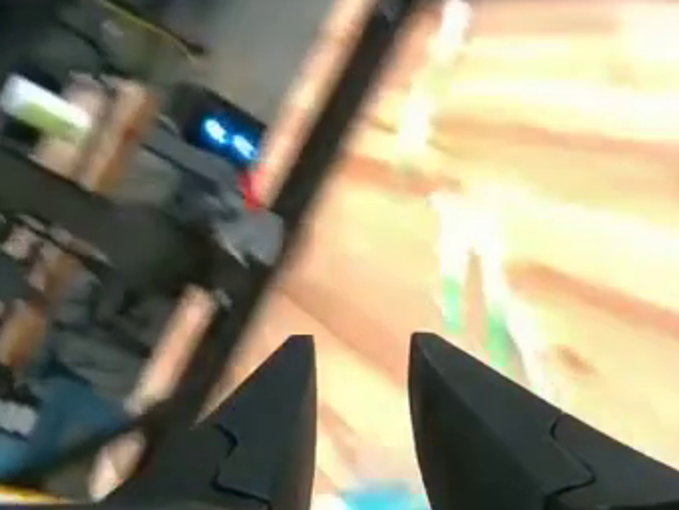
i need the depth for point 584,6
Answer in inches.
~20.2 inches
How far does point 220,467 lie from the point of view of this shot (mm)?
~64 millimeters
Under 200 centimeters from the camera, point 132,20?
No
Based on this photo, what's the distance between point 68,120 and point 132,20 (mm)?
~2779 millimeters
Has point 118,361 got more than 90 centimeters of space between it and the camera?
Yes
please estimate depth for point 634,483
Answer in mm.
~63 millimeters
